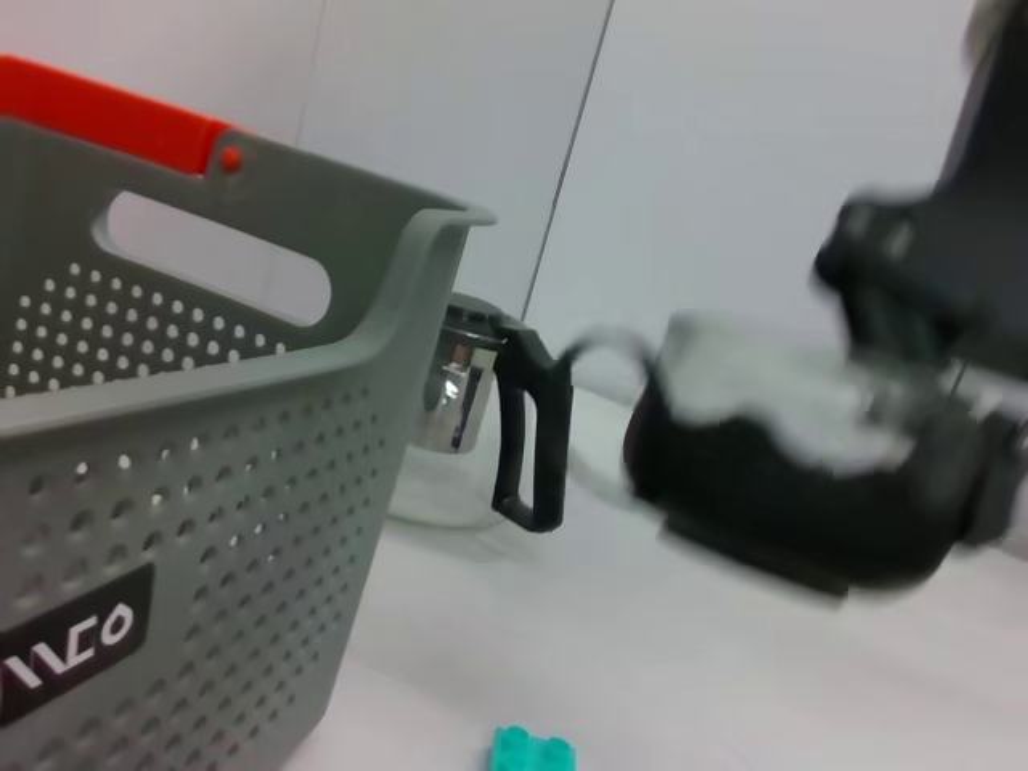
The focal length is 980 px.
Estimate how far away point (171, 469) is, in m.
0.203
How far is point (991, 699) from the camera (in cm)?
52.5
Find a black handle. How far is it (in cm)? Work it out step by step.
Position in the image: (526, 368)
Endpoints: (532, 530), (534, 331)
Apparent span = √((534 - 532)² + (530 - 331)²) = 199 px
True span ≈ 10.6 cm
Depth = focal length · true span / apparent span = 980 · 10.6 / 199 = 52.2 cm
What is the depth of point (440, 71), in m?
0.699
